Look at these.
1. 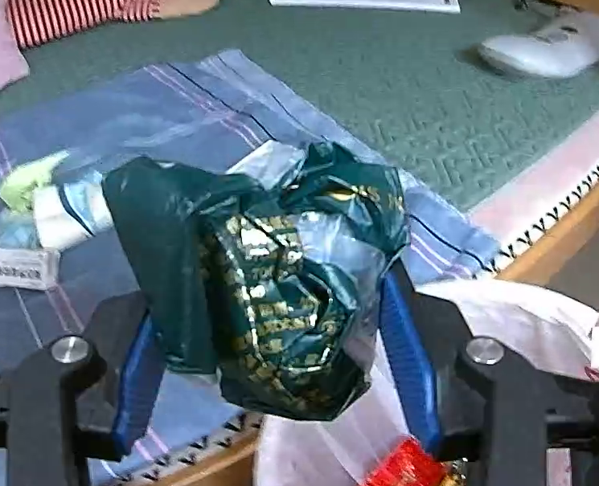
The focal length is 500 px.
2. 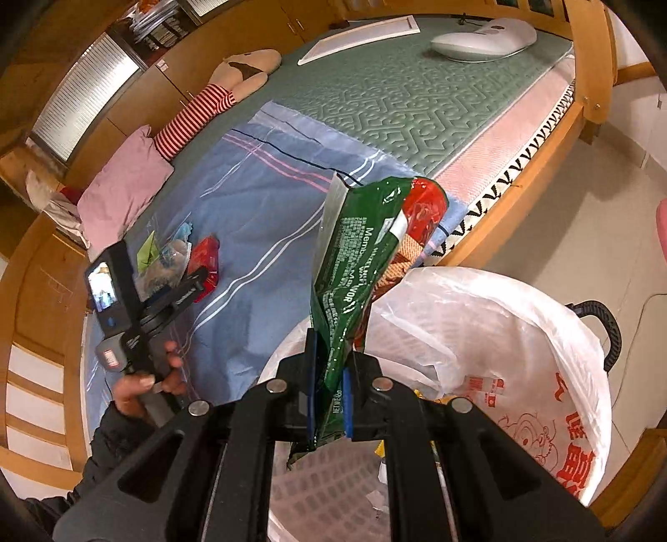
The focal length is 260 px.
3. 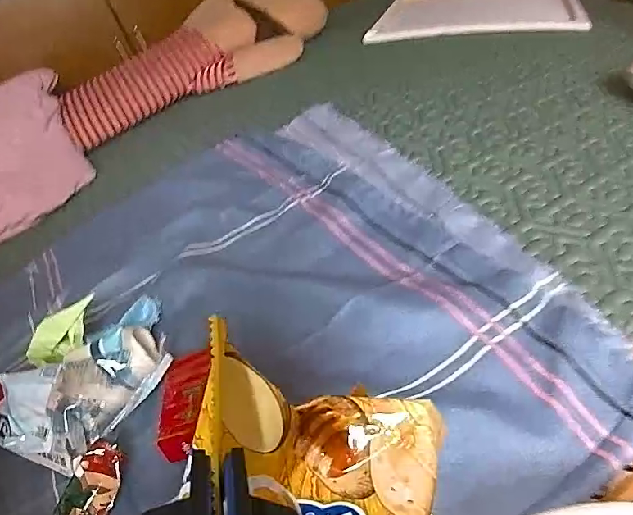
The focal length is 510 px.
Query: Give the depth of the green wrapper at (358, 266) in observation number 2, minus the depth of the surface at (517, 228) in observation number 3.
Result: -14.0 inches.
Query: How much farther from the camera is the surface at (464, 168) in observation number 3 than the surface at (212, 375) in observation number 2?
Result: 11.1 inches.
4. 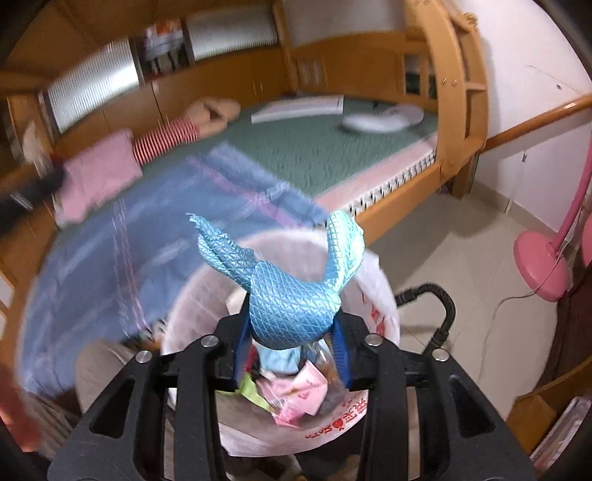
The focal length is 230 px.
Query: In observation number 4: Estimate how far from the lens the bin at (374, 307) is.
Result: 9.0 inches.
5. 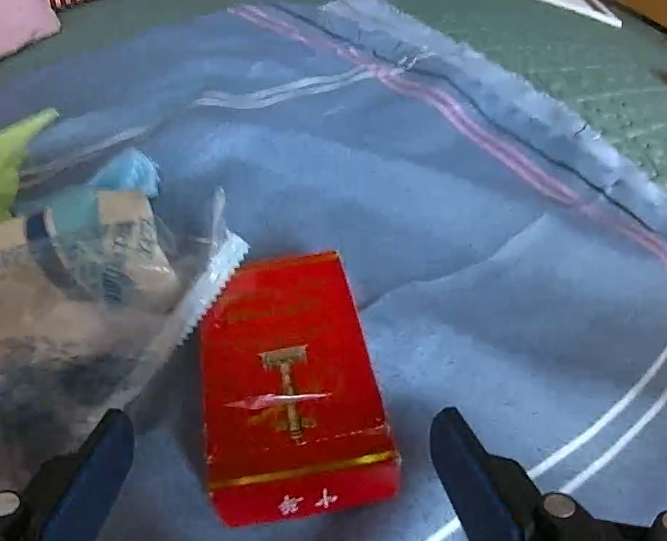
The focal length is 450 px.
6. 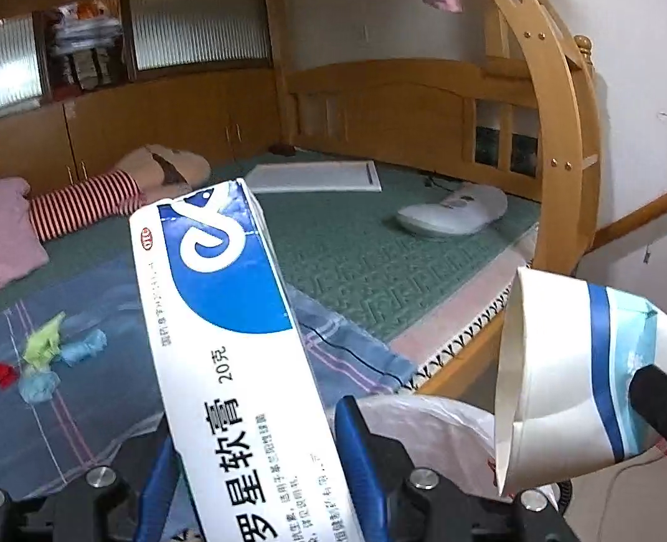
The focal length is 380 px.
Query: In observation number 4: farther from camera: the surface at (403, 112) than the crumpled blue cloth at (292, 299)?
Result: Yes.
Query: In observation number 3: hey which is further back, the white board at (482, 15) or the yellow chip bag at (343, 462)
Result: The white board.
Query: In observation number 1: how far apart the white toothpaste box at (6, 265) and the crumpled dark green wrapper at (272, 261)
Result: 18.5 inches.
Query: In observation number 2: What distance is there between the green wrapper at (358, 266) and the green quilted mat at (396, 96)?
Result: 17.2 inches.
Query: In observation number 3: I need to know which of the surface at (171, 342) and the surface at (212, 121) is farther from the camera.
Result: The surface at (212, 121).
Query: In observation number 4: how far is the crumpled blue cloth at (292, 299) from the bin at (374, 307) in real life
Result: 6.4 inches.
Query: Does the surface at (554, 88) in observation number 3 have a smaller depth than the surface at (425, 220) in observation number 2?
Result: No.
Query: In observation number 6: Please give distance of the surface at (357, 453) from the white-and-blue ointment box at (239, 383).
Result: 1.2 inches.
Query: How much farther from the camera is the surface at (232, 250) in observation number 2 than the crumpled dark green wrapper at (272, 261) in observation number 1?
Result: 10.5 inches.
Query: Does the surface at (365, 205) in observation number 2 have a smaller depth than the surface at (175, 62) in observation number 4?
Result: Yes.
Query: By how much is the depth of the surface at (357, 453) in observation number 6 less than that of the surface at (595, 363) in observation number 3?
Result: 9.4 inches.
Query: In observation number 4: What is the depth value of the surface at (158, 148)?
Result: 40.7 inches.
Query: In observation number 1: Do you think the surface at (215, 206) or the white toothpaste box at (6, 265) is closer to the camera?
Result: The surface at (215, 206).
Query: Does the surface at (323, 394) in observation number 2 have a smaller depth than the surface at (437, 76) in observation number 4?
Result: Yes.
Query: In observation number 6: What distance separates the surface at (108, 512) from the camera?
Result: 2.1 inches.
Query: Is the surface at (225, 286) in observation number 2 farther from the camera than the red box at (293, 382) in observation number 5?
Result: Yes.
